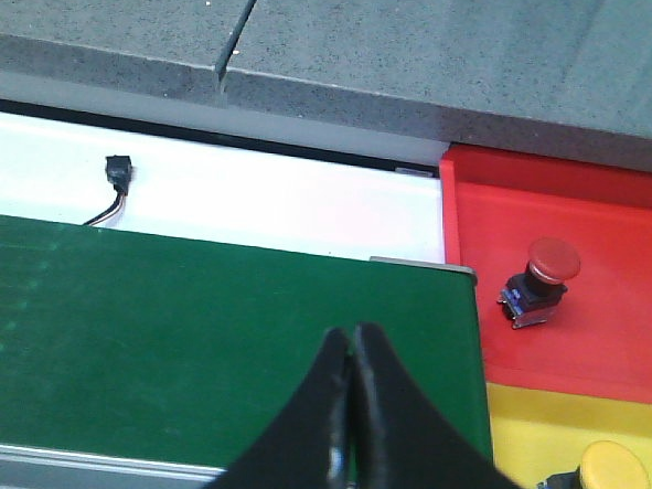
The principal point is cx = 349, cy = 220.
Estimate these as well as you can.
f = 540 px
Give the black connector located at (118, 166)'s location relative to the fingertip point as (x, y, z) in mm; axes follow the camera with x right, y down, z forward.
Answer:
(-211, -80, 376)
